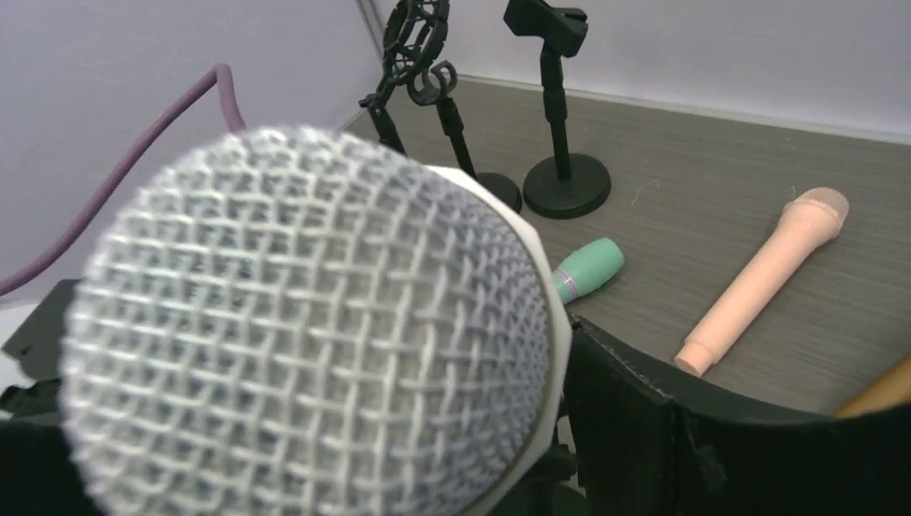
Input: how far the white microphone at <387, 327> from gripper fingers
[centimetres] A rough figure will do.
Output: 9 cm
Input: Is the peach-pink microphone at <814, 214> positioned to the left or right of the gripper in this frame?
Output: right
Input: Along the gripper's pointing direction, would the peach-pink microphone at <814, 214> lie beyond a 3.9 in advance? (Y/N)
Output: Y
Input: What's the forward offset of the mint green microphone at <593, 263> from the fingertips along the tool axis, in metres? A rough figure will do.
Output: 0.22 m
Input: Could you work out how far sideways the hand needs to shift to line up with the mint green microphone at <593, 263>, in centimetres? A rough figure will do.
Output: right by 15 cm
